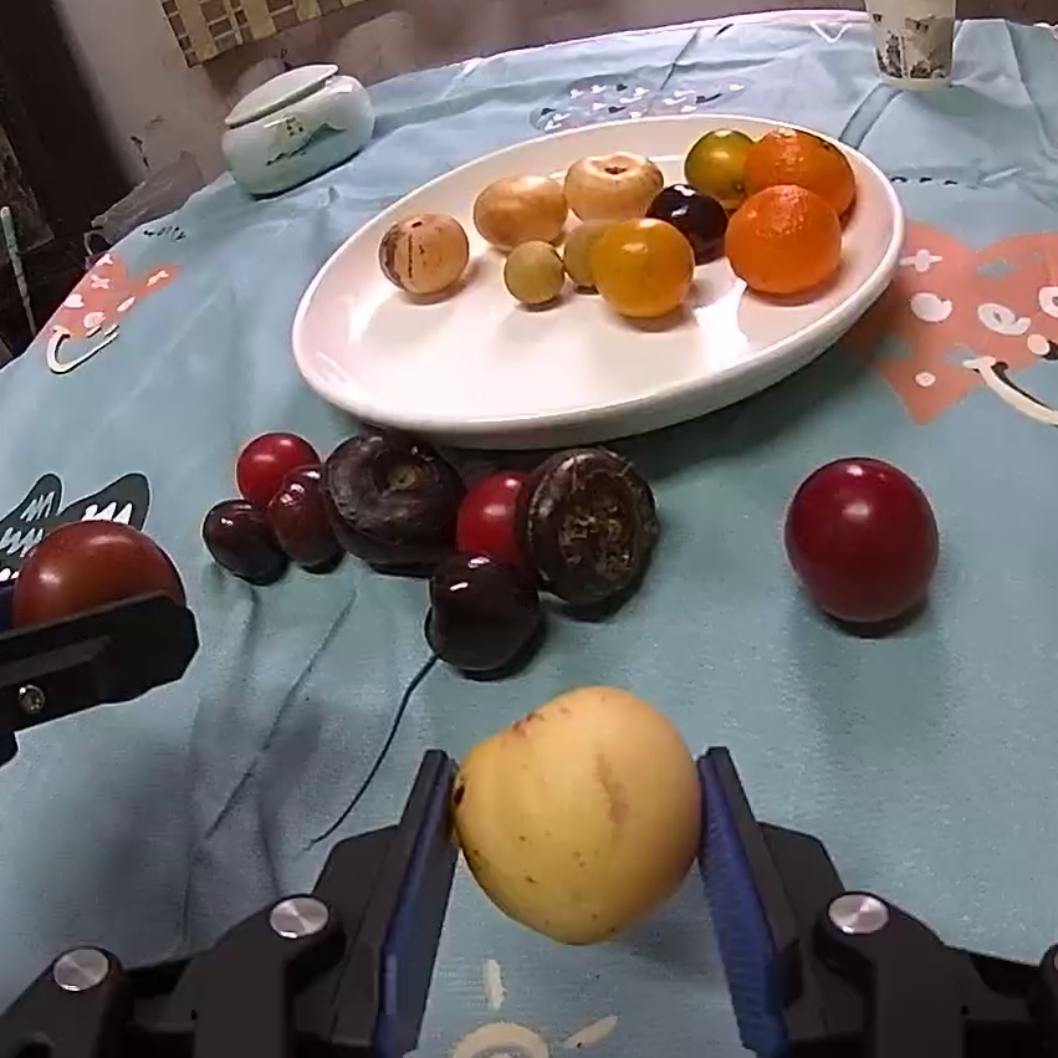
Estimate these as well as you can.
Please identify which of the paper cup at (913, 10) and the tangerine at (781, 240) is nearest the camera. The tangerine
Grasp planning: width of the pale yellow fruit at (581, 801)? 1.4 in
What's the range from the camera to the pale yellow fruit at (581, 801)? 3.9 in
